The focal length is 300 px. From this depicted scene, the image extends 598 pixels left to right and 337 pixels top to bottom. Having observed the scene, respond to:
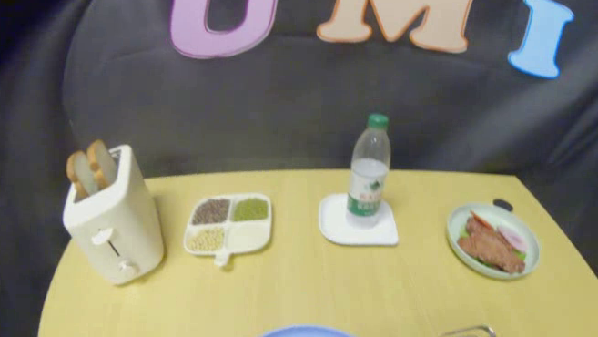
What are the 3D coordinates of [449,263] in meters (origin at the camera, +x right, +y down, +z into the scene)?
(0.259, 0.187, 0.446)

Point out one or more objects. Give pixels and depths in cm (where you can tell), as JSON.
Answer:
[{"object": "cream toaster", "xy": [115, 219]}, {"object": "table", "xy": [177, 329], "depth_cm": 35.4}, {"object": "water bottle", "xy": [369, 168]}]

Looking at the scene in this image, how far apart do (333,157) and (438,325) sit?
528 mm

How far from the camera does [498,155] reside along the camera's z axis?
72.2cm

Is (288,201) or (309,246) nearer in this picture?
(309,246)

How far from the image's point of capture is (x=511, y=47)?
1.809ft

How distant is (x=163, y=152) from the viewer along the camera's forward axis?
76.9 centimetres

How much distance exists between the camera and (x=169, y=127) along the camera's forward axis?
729 mm

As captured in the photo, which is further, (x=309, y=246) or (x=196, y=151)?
(x=196, y=151)

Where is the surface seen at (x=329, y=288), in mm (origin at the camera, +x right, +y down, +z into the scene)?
(40, 205, 416)

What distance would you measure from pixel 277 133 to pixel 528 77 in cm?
65.9

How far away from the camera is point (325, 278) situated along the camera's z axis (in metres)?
0.43

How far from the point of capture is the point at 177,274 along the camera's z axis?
450mm

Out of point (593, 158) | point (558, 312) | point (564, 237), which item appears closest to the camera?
point (558, 312)

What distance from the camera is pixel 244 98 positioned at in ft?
2.26

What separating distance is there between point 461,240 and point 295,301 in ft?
1.08

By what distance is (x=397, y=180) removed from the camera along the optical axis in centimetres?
70.3

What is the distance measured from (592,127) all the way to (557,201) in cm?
34.2
